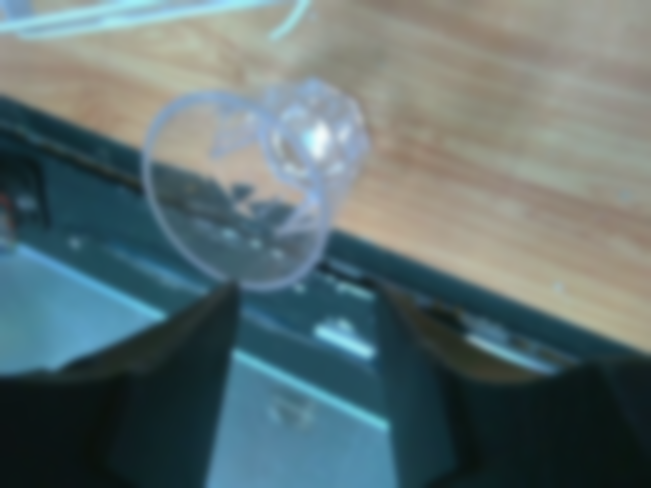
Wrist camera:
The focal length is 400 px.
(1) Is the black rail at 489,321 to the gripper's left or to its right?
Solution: Right
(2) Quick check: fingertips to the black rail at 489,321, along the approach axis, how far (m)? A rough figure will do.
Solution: 0.04 meters
